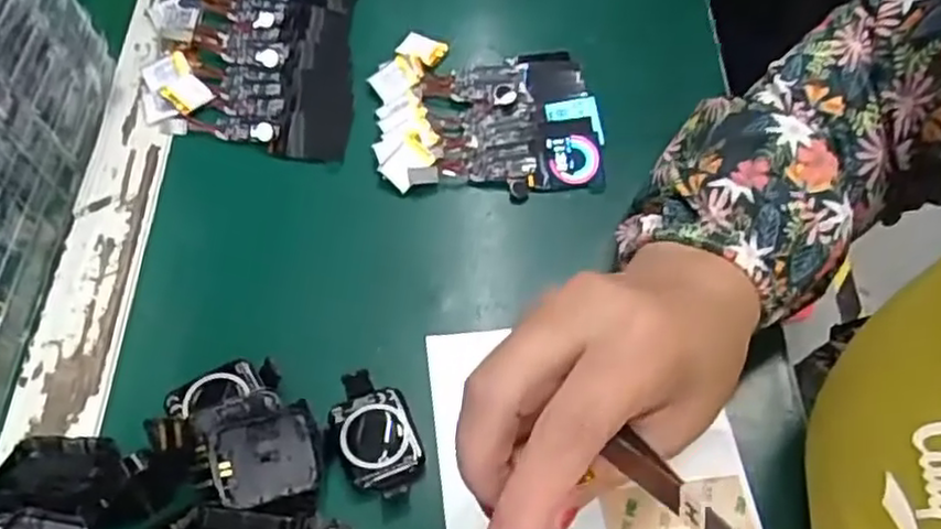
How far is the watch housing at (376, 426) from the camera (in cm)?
31.6
